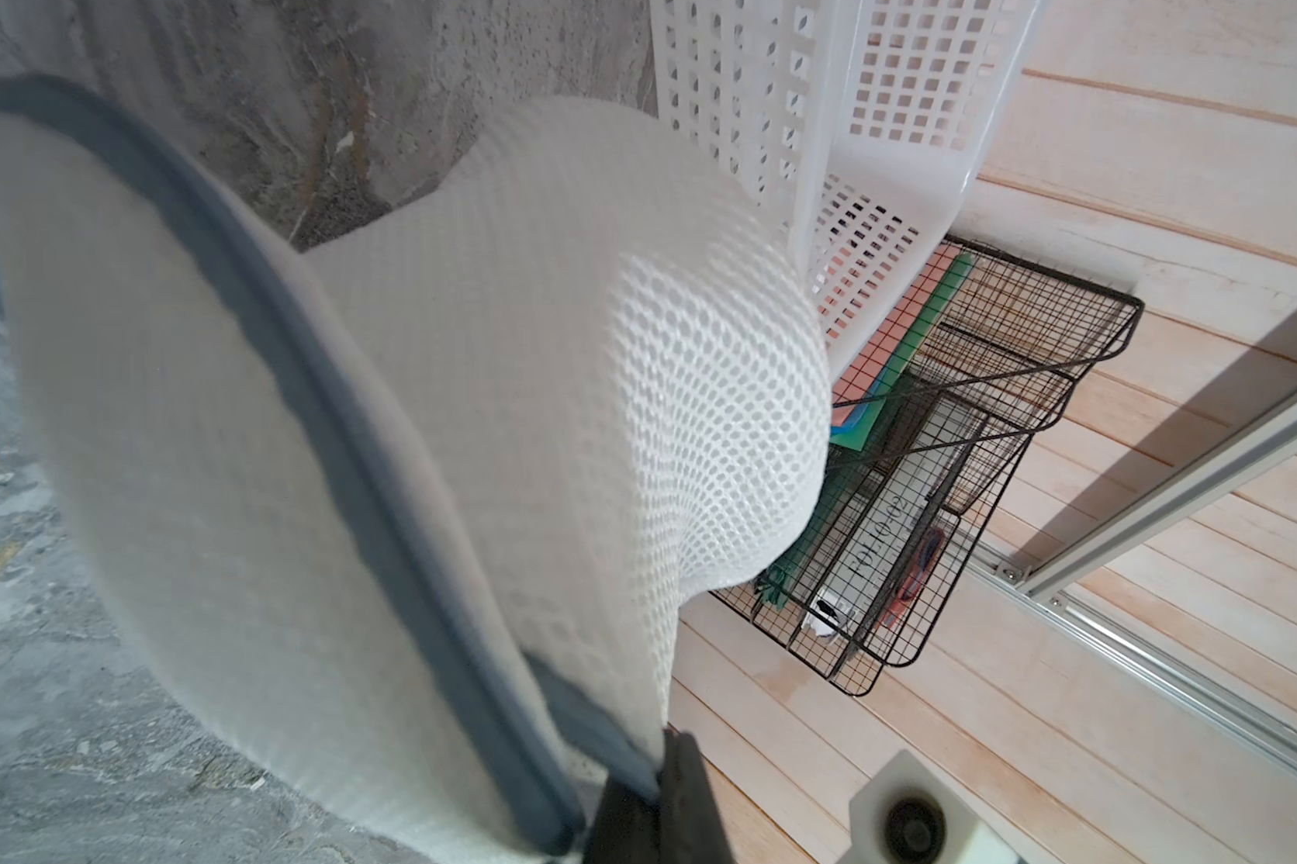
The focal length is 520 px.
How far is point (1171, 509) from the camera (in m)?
0.484
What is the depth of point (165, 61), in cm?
12.0
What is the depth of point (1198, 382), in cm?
43.5
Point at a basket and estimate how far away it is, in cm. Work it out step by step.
Pixel: (846, 600)
Endpoints: (790, 650), (1048, 267)
Size in pixels = √((1048 − 790)² + (650 − 267)²) = 462 px
Physical size ≈ 49.9 cm
Distance from the camera = focal length × physical size / size in pixels = 520 × 49.9 / 462 = 56.2 cm
